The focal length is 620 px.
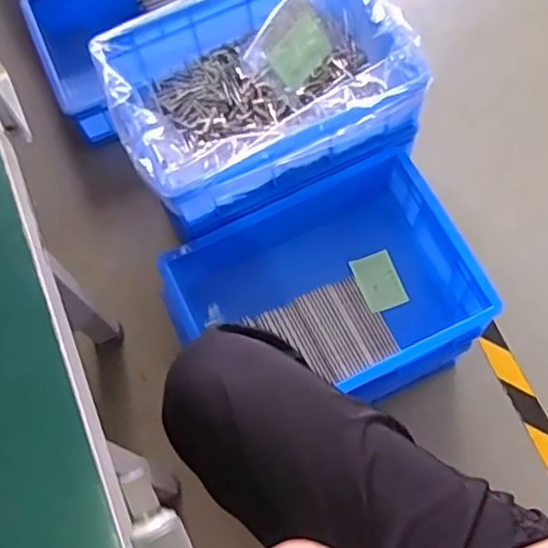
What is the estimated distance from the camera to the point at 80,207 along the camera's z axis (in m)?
1.216

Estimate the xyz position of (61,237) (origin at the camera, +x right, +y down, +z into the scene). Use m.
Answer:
(-0.390, -0.062, 1.189)

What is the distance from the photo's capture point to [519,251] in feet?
3.398

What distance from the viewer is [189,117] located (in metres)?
0.973

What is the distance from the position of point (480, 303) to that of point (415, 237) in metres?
0.174

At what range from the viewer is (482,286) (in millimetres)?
830

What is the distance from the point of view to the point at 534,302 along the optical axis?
40.01 inches

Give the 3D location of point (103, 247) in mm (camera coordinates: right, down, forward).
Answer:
(-330, -45, 1243)

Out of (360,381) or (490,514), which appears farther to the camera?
(360,381)

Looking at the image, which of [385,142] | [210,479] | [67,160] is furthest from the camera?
[67,160]

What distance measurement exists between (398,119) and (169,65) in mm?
356

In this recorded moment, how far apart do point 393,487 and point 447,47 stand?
96.9 centimetres

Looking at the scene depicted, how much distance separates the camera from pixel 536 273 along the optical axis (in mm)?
1022

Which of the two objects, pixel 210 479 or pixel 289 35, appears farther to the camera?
pixel 289 35

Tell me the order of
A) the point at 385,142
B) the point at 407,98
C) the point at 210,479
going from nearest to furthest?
the point at 210,479, the point at 407,98, the point at 385,142

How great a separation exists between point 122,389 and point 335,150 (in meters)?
0.522

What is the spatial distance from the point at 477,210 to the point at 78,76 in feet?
2.531

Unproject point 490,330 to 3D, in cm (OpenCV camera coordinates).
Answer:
(35.6, 9.3, 99.4)

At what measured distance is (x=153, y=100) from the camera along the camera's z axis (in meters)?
0.967

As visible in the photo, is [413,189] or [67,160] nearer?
[413,189]

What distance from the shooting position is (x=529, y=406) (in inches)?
37.16

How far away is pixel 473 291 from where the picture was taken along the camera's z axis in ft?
2.774

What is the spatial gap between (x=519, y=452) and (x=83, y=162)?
0.934 m
